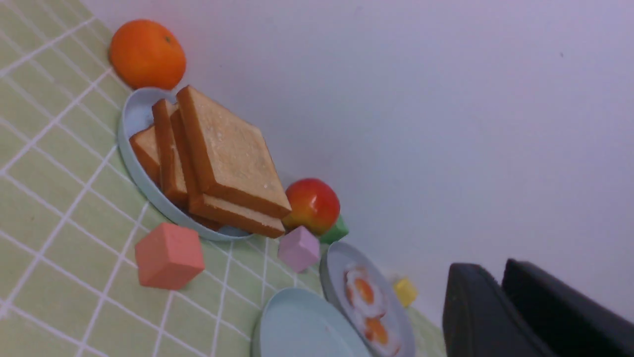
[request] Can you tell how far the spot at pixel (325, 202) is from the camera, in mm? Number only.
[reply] 559
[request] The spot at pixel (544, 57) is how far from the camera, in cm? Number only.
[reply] 55.9
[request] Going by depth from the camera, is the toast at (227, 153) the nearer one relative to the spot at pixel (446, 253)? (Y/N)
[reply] Y
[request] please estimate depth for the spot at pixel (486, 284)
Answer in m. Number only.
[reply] 0.098
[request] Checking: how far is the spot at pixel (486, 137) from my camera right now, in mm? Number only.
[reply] 611
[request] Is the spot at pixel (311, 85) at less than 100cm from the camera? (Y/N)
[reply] Y
